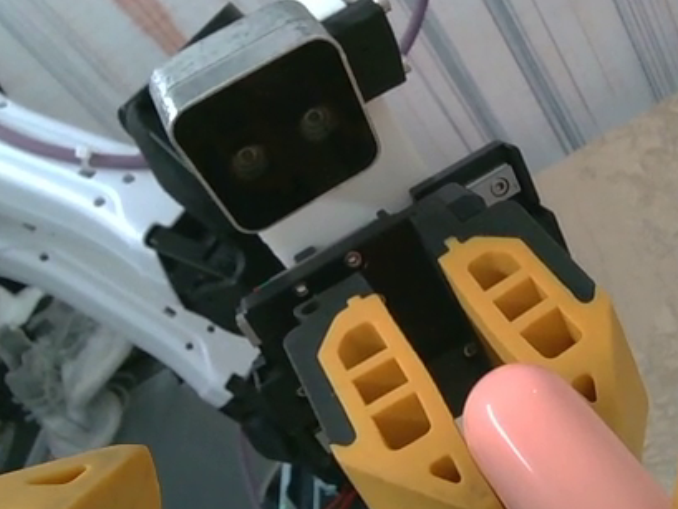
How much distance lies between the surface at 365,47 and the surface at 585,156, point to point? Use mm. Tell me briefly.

From the surface at 365,47 to the surface at 585,156 it is 560mm.

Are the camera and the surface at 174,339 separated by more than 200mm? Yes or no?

yes

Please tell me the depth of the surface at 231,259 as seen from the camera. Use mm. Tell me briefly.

From the viewpoint of this photo, the surface at 231,259 is 307mm away.

